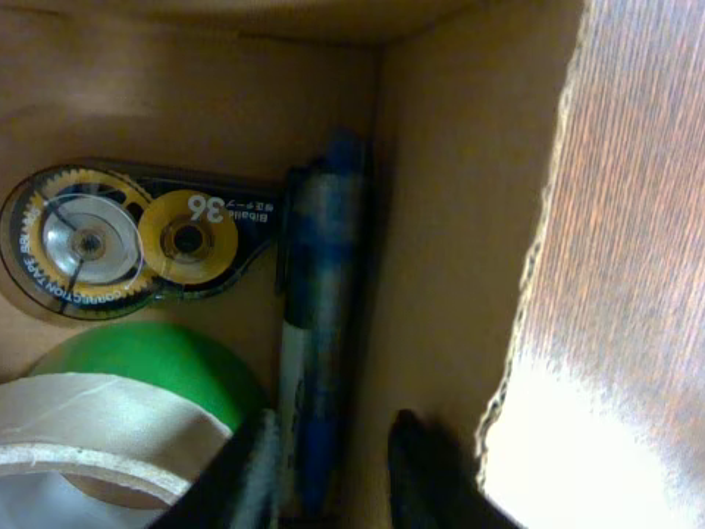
### How far does the spot at [450, 137] lie from the point of view of this shot?
[1] 3.8 centimeters
[2] 5.8 centimeters
[3] 8.8 centimeters
3

### Estimate how far the spot at [485, 234] lies from the spot at [171, 350] in the physical scene.
[1] 4.9 centimeters
[2] 7.3 centimeters
[3] 3.2 centimeters
[4] 10.9 centimeters
4

### Camera-to-spot at [366, 191] range?
[1] 6.1 centimeters
[2] 13.1 centimeters
2

### Q: distance between the spot at [419, 155] and the spot at [366, 191]?
[1] 10.3 centimeters
[2] 5.5 centimeters
[3] 19.1 centimeters
[4] 3.0 centimeters
4

### closest to cam between the spot at [171, 350] and the spot at [419, 155]?
[1] the spot at [419, 155]
[2] the spot at [171, 350]
1

### I'd like to know which is nearer the camera: the spot at [485, 234] or the spot at [121, 149].
[1] the spot at [485, 234]
[2] the spot at [121, 149]
1

### How much is the distance from the spot at [121, 149] to the spot at [450, 137]?
[1] 28.5 centimeters
[2] 10.2 centimeters
[3] 17.0 centimeters
2

### What's the depth of the spot at [464, 153] in this frame?
[1] 4.4 centimeters
[2] 14.9 centimeters
[3] 8.1 centimeters
[4] 27.4 centimeters
3

